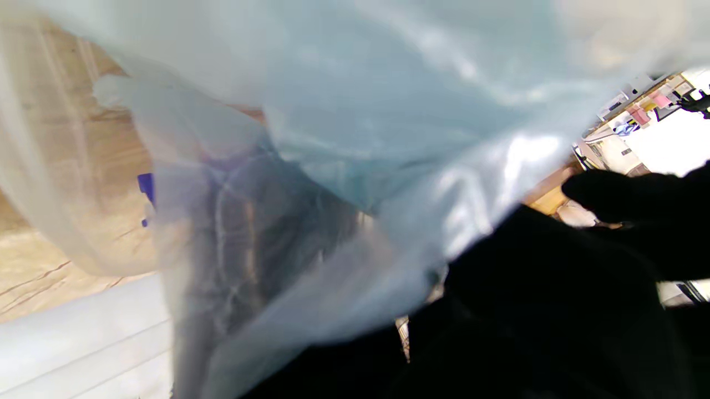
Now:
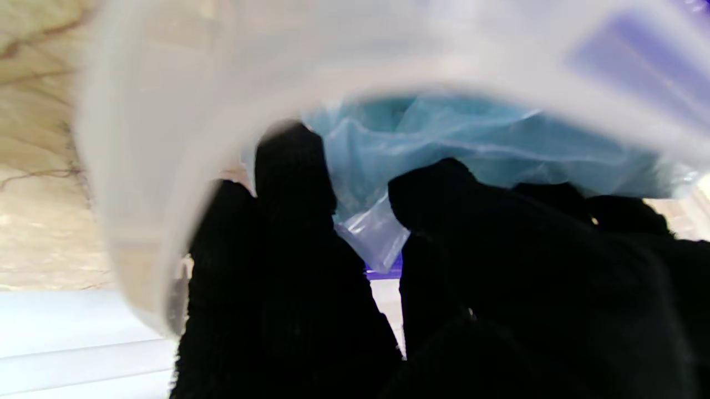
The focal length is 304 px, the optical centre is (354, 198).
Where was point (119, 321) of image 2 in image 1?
[37, 350]
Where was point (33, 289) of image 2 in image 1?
out of view
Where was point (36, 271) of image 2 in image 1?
out of view
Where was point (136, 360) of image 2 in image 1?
[76, 380]
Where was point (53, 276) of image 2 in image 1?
out of view
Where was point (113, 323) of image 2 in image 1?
[31, 355]
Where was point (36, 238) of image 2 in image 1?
out of view
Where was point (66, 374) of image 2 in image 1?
out of view
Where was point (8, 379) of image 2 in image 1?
out of view
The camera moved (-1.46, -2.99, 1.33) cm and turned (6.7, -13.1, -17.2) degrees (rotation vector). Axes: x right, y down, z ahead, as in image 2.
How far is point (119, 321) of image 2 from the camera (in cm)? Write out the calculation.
Match in image 1: (37, 350)
Lens distortion: too large to triangulate
Depth by eye ~ 27.0 cm
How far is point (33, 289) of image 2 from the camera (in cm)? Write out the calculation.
Match in image 1: out of view, so can't triangulate
Depth by eye ~ 24.1 cm
